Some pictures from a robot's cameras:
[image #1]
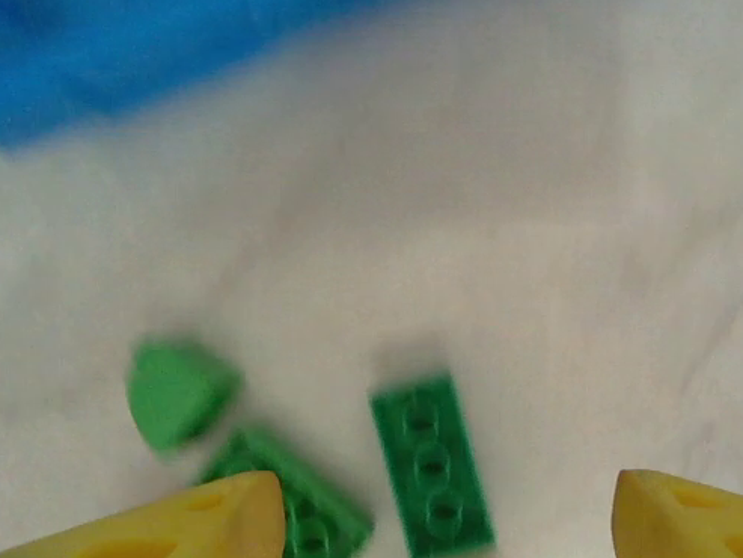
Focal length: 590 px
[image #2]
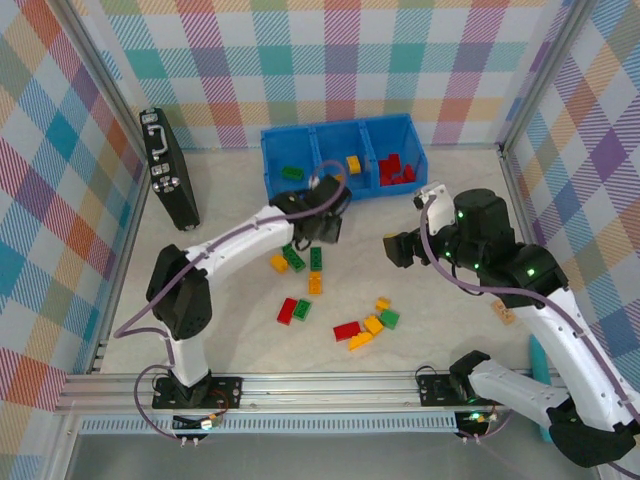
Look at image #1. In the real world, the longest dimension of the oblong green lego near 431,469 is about 6 cm.
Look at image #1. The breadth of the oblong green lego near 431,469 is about 3 cm.
